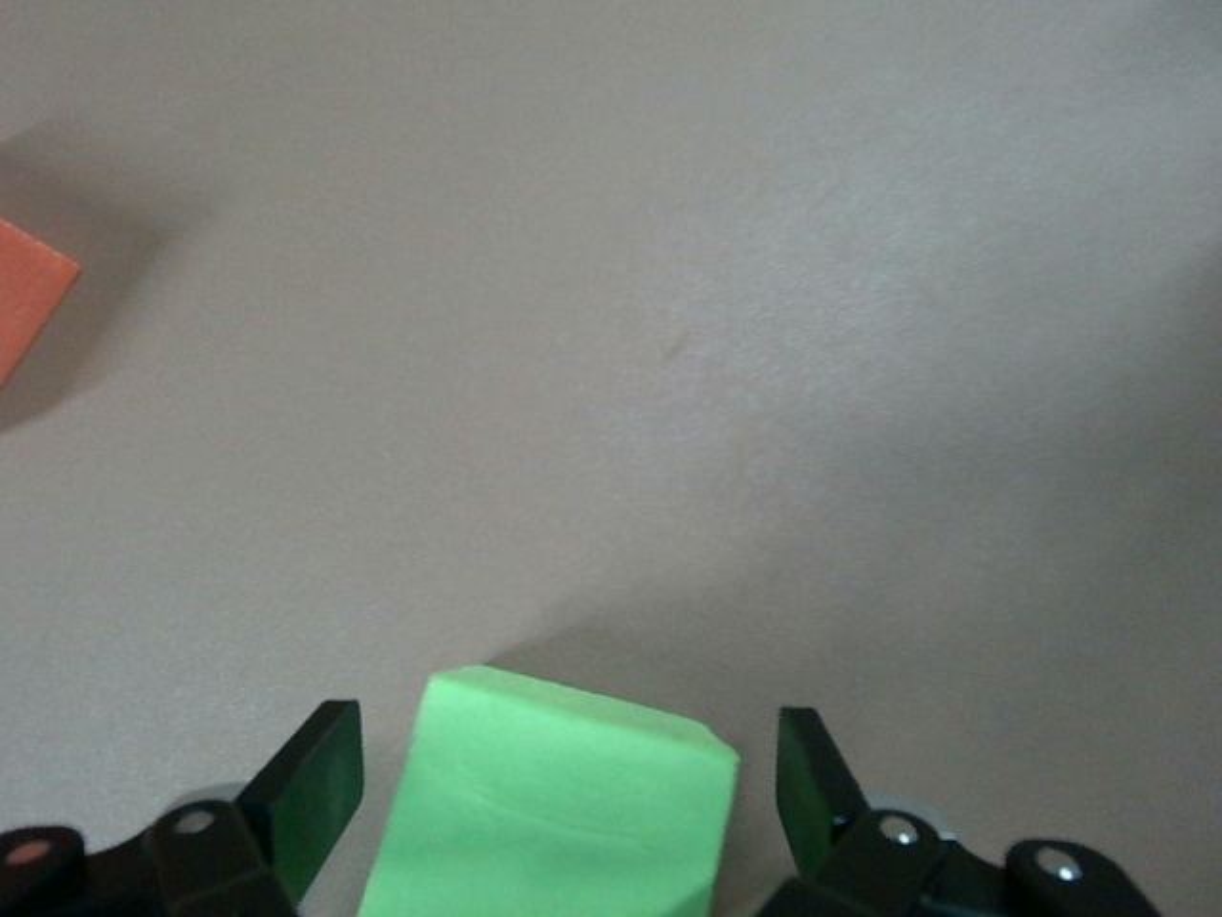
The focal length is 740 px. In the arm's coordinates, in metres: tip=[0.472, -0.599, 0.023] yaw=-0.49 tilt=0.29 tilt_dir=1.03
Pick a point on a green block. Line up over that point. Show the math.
Green block: pixel (554, 801)
Spot straight below the gripper: (570, 747)
Error right in the image ≈ -0.001 m
Error up in the image ≈ -0.004 m
Image right, in the arm's axes = (cos(yaw), sin(yaw)) = (cos(-0.49), sin(-0.49)) = (0.882, -0.471)
Image up, in the arm's axes = (-sin(yaw), cos(yaw)) = (0.471, 0.882)
Move = error right × image right + error up × image up = -0.001 × (0.882, -0.471) + (-0.004) × (0.471, 0.882) = (-0.003, -0.003) m
New position = tip + move = (0.472, -0.599) + (-0.003, -0.003) = (0.469, -0.602) m
Length of the move = √((-0.003)² + (-0.003)²) = 0.004 m
Lined up before the move (within 0.02 m)? 0.004 < 0.02, so yes
